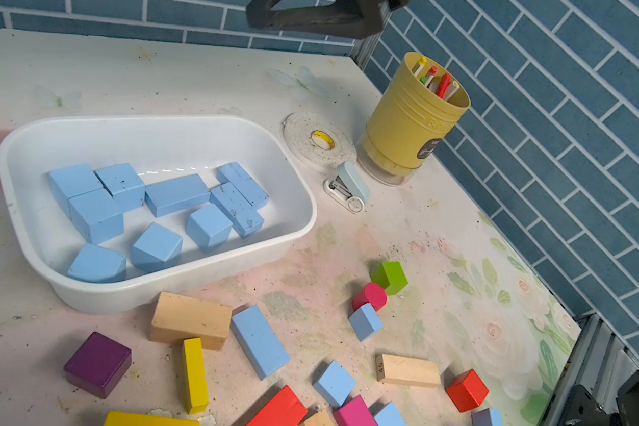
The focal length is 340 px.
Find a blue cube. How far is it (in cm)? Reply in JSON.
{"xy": [94, 209], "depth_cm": 29.2}
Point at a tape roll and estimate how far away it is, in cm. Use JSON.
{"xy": [318, 144], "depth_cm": 53.3}
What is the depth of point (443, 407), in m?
0.388
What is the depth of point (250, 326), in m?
0.318
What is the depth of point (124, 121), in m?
0.313
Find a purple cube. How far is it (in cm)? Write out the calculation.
Location: (97, 365)
Opposite edges: (78, 350), (119, 379)
Size in pixels = √((119 - 78)² + (379 - 350)²) = 50 px
Actual size ≈ 3.3 cm
Distance = focal length × actual size / size in pixels = 340 × 3.3 / 50 = 22.4 cm
